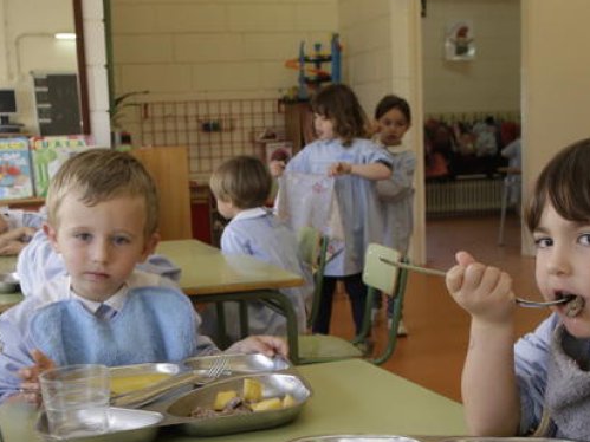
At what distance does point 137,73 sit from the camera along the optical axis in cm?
675

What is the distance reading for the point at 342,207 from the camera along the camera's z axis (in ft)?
14.0

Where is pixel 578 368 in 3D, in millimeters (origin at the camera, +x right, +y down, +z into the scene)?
(347, 181, 1091)

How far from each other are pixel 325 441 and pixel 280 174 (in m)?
3.50

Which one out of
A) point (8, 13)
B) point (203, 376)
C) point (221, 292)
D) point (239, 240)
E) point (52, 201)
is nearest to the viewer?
point (203, 376)

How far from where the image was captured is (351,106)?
4.24 m

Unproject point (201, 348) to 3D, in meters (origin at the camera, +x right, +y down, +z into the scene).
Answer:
(-0.18, 0.25, 1.70)

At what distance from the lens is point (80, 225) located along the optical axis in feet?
5.12

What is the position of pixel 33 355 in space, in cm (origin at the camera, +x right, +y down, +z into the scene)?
(-41, 21, 137)

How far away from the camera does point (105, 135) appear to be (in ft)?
14.6

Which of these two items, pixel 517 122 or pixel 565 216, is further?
pixel 517 122

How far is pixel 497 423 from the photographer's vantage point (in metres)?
1.13

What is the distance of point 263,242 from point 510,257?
4287mm

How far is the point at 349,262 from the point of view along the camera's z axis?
429 cm

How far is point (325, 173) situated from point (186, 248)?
108 cm

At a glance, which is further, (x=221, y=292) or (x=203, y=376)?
(x=221, y=292)

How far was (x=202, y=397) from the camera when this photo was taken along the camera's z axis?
1261 mm

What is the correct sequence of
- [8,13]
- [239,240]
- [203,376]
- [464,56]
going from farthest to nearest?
[464,56]
[8,13]
[239,240]
[203,376]

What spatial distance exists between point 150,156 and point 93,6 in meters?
0.78

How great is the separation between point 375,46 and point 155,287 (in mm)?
4962

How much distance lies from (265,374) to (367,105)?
5.35 metres

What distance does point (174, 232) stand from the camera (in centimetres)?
452

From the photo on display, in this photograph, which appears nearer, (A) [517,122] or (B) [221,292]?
(B) [221,292]
